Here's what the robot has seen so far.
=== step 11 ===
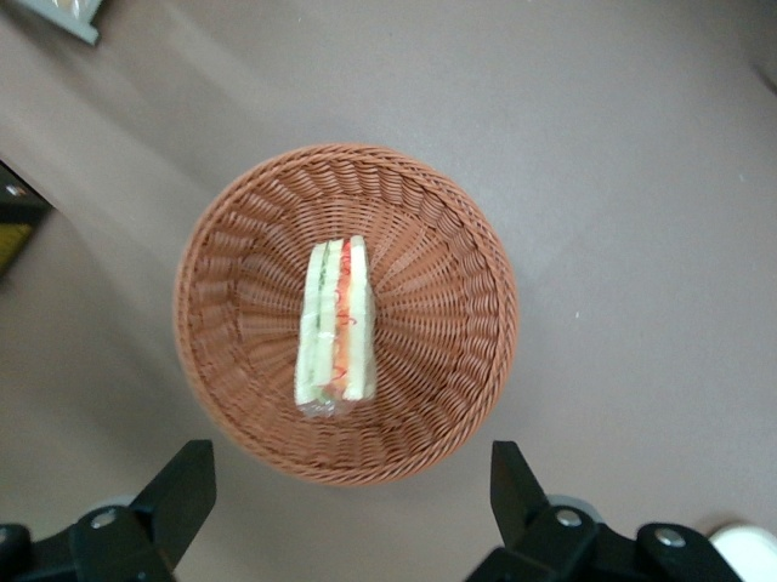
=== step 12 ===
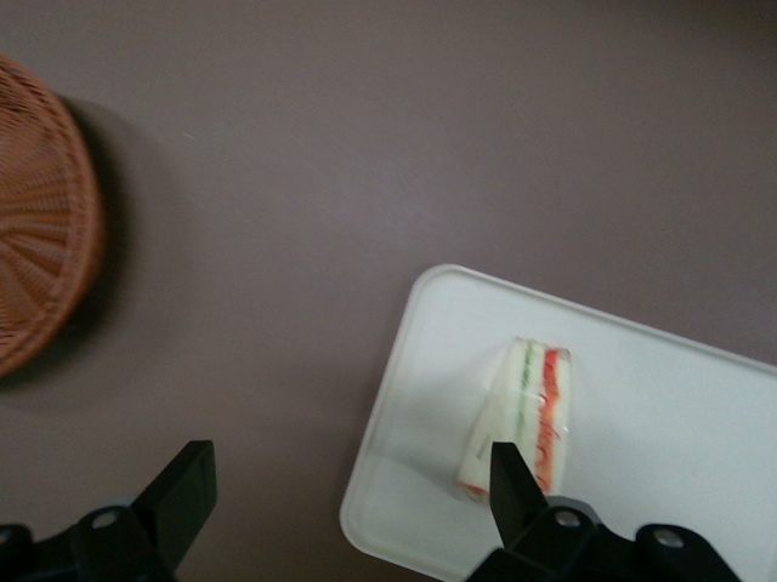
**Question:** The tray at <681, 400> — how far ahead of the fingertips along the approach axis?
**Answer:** ~22.2 cm

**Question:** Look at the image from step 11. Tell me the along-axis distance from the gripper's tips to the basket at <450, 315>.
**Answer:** ~26.7 cm

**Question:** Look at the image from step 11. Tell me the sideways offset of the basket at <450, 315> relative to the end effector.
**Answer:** Right by 6.6 cm

